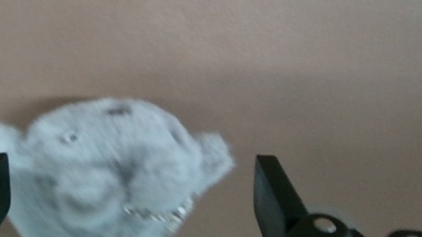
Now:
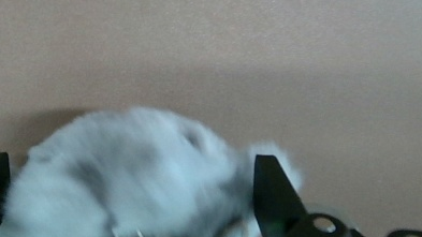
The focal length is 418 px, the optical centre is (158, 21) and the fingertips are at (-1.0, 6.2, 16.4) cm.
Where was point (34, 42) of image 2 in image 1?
[35, 27]
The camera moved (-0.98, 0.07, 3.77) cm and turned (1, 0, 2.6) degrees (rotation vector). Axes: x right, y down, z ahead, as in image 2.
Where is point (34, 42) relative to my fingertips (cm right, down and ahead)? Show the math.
Match in image 1: (35, 27)
Lens distortion: small
Without the rotation = (35, 27) rotated by (-1, 0, -2.6) degrees = (36, 40)
Disparity in x = 36 - 34 = 2 px, too small to triangulate
Depth by eye ≈ 17.9 cm
Right of the camera = (x - centre x) * depth / focal length = (34 - 158) * 17.9 / 418 = -5.3 cm
Down from the camera = (y - centre y) * depth / focal length = (42 - 21) * 17.9 / 418 = 0.9 cm
Offset = (right, down, depth) - fingertips = (-5.3, 0.9, 17.9) - (-1.0, 6.2, 16.4) = (-4.3, -5.3, 1.5) cm
Between the fingers? no
